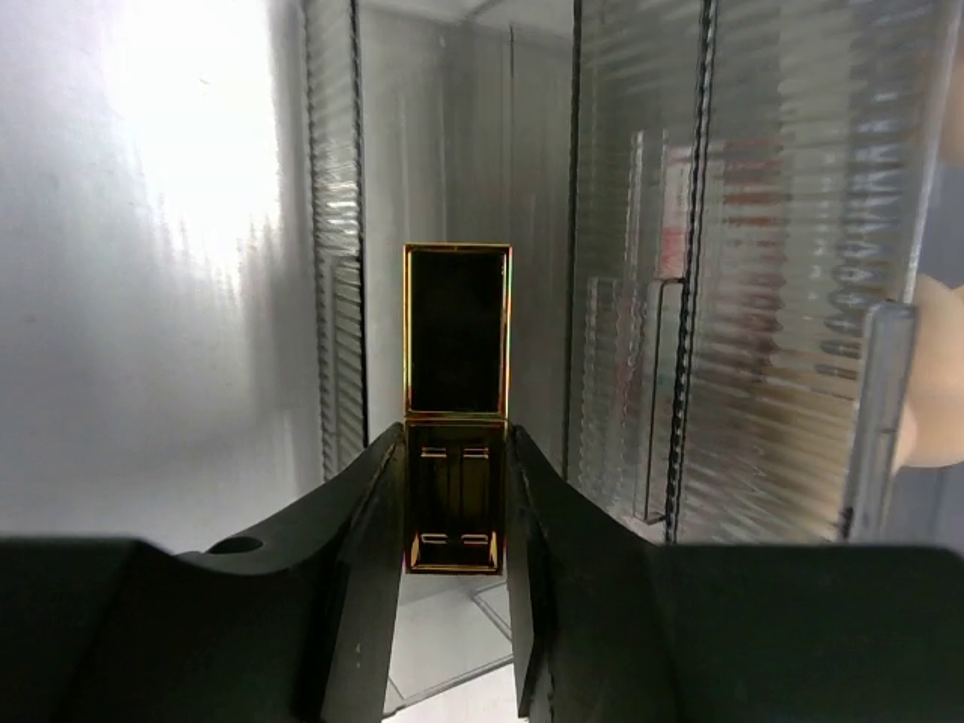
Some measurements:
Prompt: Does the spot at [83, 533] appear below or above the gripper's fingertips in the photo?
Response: Below

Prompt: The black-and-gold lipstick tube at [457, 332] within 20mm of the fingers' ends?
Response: No

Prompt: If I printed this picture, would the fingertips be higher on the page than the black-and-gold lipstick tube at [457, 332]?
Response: No

